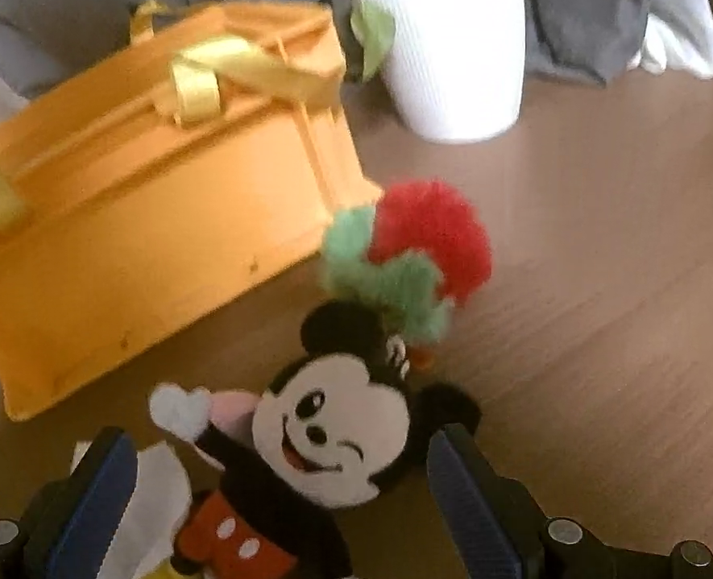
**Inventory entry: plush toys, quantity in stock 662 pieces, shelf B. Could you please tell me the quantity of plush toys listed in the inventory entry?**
662 pieces

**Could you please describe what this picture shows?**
A winking Mickey Mouse plush toy lies on a brown wood-look surface between two dark gripper fingers, near a fluffy red and green object, an orange-yellow plastic container with a gold ribbon, and a white pot-like object.

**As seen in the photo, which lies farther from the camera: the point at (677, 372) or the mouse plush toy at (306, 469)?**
Looks like the point at (677, 372).

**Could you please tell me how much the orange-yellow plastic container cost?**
I can't tell from the photo.

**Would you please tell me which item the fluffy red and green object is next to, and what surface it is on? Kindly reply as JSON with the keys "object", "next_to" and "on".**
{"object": "fluffy red and green object", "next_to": "Mickey Mouse plush toy", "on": "brown wood-look surface"}

